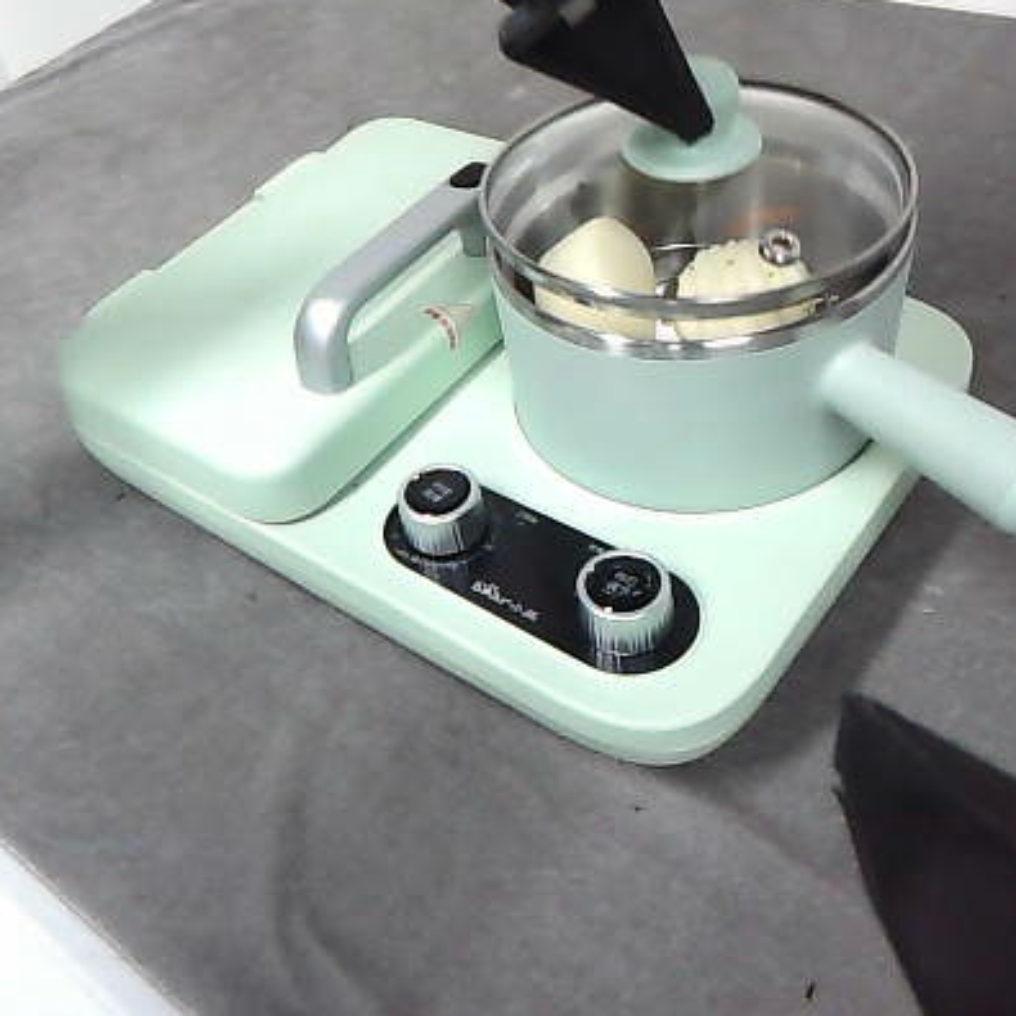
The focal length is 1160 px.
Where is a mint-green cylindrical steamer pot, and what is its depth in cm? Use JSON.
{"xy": [693, 417], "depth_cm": 41.4}
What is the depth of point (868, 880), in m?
0.115
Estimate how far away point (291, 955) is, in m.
0.409
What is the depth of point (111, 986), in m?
0.413
